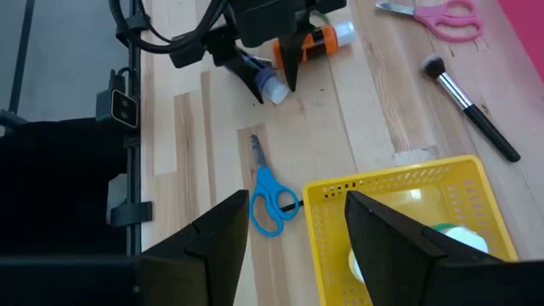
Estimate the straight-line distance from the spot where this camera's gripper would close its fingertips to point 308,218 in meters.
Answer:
0.149

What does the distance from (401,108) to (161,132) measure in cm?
31.0

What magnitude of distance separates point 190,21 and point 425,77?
1.131 ft

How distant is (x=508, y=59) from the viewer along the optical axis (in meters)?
0.306

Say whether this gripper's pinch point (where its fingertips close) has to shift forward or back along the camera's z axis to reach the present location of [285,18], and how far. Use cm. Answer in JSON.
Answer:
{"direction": "forward", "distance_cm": 10.6}

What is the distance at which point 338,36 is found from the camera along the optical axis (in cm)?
33.2

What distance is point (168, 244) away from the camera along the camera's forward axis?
0.063 m

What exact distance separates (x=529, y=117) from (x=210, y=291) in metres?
0.367

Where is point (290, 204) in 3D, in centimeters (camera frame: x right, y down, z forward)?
(2.1, 5.7, 31.6)

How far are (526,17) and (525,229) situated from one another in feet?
0.716

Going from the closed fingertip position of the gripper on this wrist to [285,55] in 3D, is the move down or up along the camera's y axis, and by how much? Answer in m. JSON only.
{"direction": "up", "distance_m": 0.129}

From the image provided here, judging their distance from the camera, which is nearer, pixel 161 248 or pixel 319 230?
pixel 161 248

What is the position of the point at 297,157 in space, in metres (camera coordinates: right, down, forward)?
(0.031, 0.004, 0.329)

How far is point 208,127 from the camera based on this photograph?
368 mm

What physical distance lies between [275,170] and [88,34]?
75.10 inches

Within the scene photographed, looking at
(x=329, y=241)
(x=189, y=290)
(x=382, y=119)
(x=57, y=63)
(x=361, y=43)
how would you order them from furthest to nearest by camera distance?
1. (x=57, y=63)
2. (x=361, y=43)
3. (x=382, y=119)
4. (x=329, y=241)
5. (x=189, y=290)

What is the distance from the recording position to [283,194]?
1.052 feet

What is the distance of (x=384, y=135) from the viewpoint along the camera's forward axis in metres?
0.314

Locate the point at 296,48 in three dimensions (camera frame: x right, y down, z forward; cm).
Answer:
(2.6, -11.3, 29.5)

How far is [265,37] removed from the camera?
0.221m

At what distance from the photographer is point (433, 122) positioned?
306 mm

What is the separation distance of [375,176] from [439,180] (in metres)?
0.081

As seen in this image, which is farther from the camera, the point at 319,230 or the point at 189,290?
the point at 319,230

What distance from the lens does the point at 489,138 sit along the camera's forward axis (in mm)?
285

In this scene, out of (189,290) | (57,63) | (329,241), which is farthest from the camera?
(57,63)

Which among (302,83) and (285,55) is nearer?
(285,55)

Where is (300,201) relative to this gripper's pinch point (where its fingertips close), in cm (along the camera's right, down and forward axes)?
(2.2, 3.5, 20.3)
